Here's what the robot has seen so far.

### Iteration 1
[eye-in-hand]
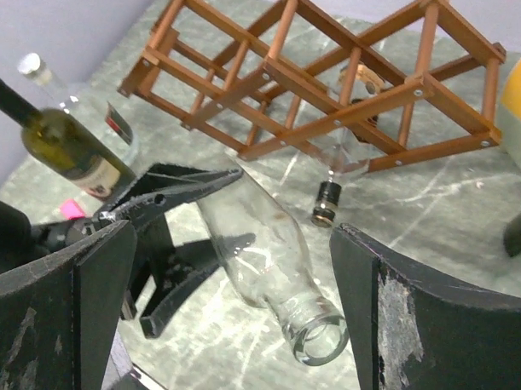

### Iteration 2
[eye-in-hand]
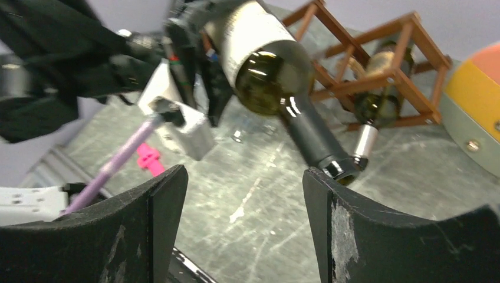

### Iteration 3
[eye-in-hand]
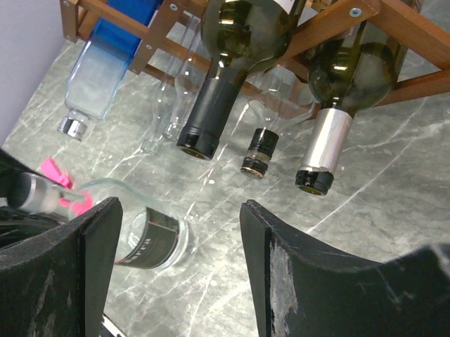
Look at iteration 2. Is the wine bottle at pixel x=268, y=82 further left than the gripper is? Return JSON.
{"answer": false}
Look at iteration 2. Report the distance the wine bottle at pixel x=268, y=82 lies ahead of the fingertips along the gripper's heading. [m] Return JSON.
{"answer_m": 0.088}
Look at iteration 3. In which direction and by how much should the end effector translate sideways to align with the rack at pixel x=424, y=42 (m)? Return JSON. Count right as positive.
{"right_m": 0.172}
